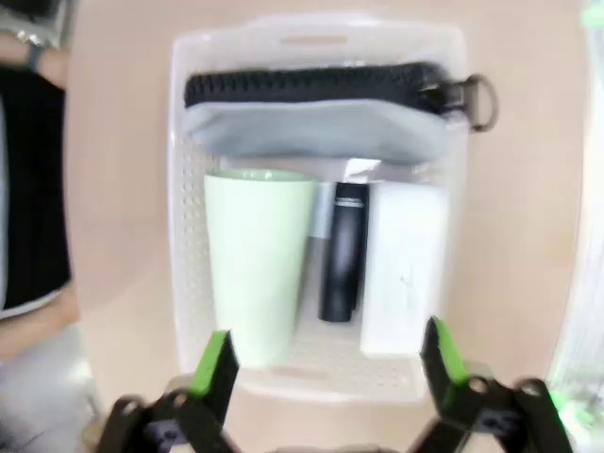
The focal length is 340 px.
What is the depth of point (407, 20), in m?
0.26
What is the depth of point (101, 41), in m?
0.32
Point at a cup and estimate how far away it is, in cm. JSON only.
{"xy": [259, 209], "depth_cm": 23.2}
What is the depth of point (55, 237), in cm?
42.1
